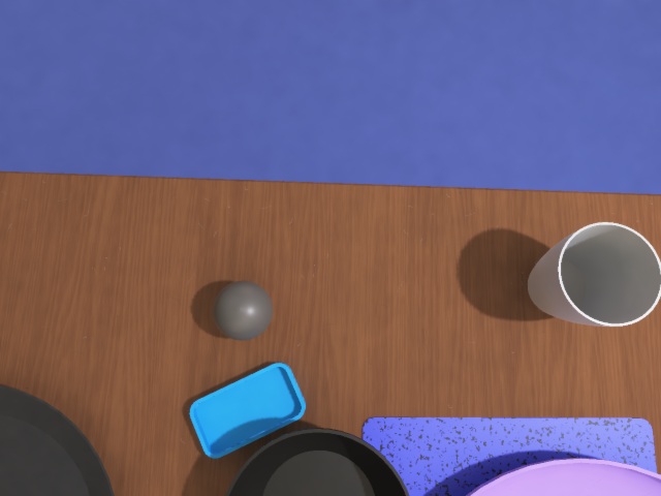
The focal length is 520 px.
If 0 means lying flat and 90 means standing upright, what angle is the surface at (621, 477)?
34°
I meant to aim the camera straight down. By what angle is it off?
11°
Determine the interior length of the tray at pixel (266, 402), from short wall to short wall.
7 centimetres
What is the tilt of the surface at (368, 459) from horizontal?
58°
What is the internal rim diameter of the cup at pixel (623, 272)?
6 centimetres
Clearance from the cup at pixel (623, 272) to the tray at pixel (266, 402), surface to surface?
18 centimetres
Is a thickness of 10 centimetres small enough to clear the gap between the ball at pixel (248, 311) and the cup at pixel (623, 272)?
Yes
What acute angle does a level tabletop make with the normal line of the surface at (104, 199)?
90°
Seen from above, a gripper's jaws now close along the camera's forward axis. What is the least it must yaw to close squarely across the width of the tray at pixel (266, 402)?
25°
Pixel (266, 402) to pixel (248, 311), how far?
7 centimetres
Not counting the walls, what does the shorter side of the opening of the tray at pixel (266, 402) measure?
4 centimetres
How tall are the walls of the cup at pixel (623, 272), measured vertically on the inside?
7 centimetres
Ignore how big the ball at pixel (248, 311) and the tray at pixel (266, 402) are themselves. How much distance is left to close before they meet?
2 centimetres
